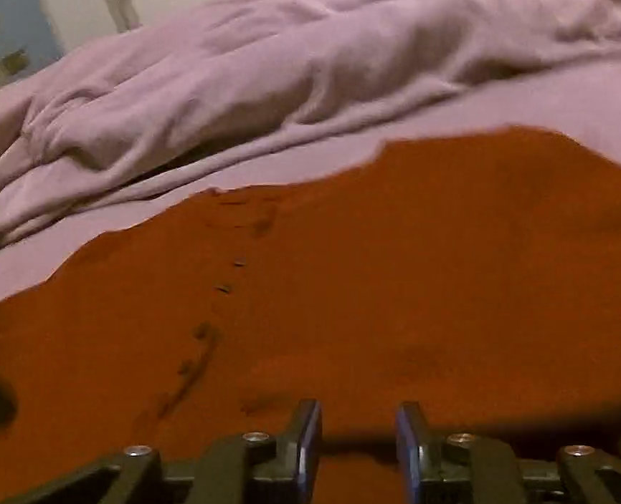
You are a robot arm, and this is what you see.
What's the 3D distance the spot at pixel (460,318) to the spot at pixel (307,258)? 12.9 centimeters.
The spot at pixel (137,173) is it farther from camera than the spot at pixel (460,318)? Yes.
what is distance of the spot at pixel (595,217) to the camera 26.4 centimeters.
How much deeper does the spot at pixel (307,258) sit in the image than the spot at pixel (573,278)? 11.6 centimeters.
